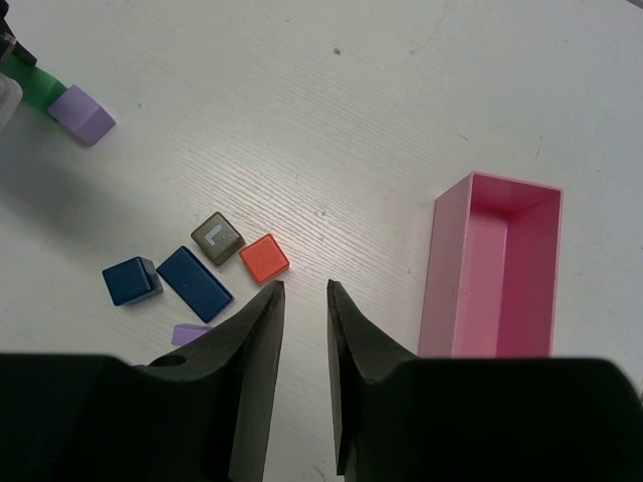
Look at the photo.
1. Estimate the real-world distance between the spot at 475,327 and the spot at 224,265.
That's roughly 22.4 cm.
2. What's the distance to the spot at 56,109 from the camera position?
30.8 cm, roughly.
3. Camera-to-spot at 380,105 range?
Looks like 36.7 cm.
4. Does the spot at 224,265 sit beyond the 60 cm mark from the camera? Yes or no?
No.
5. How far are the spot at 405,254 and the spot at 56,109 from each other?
Roughly 30.9 cm.
